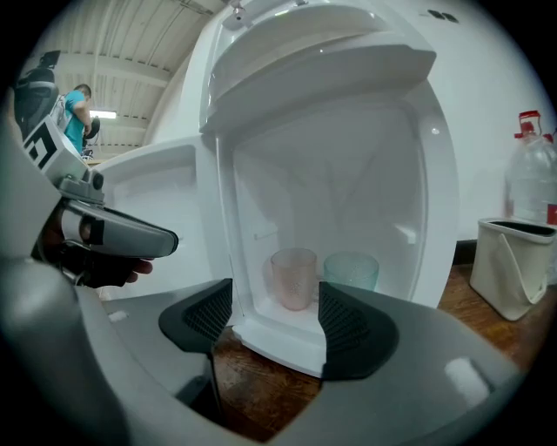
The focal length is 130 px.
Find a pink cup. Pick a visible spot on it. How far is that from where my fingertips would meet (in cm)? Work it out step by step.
Where the fingertips would meet: pixel (268, 281), depth: about 10.7 cm
Pink cup: pixel (293, 277), depth: about 19.4 cm
Forward = object depth - fingertip depth = 19.4 - 10.7 = 8.7 cm
Right of the fingertips: about 3.4 cm
Down from the fingertips: about 3.8 cm
Straight-line distance = sqrt(forward^2 + right^2 + down^2) = sqrt(8.7^2 + 3.4^2 + 3.8^2) = 10.1 cm
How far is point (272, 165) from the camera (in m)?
0.275
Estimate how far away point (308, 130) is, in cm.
26.2
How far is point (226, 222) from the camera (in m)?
0.197
